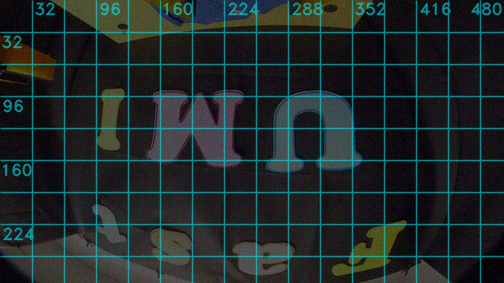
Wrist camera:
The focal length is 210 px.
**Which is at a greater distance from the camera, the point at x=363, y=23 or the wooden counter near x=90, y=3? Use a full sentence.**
When the point at x=363, y=23 and the wooden counter near x=90, y=3 are compared by camera distance, the farther is the point at x=363, y=23.

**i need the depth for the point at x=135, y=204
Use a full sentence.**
The estimated depth of the point at x=135, y=204 from the camera is 31.2 inches.

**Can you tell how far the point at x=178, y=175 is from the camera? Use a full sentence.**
Relative to the camera, the point at x=178, y=175 sits at a depth of 29.8 inches.

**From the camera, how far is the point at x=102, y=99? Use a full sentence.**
From the lens, the point at x=102, y=99 is about 31.2 inches away.

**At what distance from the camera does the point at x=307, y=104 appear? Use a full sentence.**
Looking through the camera, the point at x=307, y=104 is about 28.1 inches away.

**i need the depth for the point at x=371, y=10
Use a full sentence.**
The depth at the point at x=371, y=10 is 26.7 inches.

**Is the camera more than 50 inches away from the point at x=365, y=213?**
nope

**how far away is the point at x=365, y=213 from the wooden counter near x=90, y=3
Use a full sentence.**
The wooden counter near x=90, y=3 and the point at x=365, y=213 are 55.3 inches apart.

